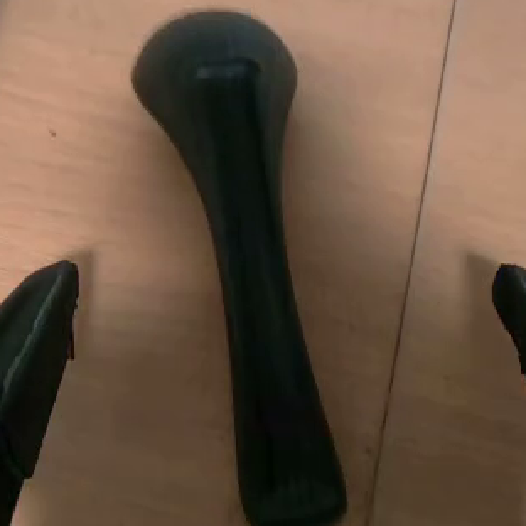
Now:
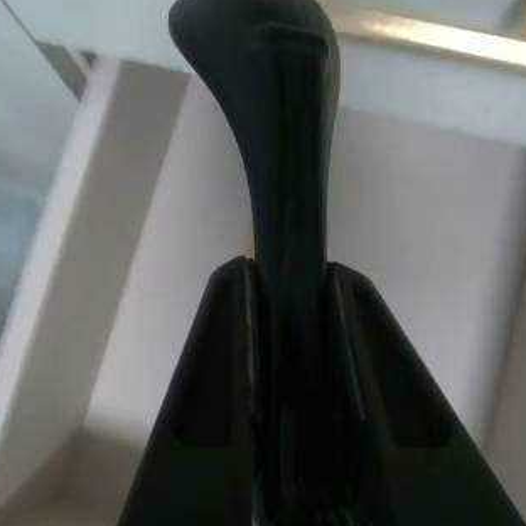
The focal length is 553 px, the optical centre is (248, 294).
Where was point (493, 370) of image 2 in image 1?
out of view
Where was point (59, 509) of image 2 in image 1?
out of view
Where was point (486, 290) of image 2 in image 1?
out of view
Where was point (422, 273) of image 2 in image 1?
out of view
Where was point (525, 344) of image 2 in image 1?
out of view
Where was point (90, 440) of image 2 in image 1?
out of view
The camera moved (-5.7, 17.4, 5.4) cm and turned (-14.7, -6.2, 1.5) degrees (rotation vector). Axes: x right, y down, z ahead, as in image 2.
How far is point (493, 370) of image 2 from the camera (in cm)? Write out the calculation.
Same point in image 1: out of view, so can't triangulate
Depth by eye ~ 45.3 cm
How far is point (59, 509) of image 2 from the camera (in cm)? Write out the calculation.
Same point in image 1: out of view, so can't triangulate
Depth by eye ~ 43.5 cm
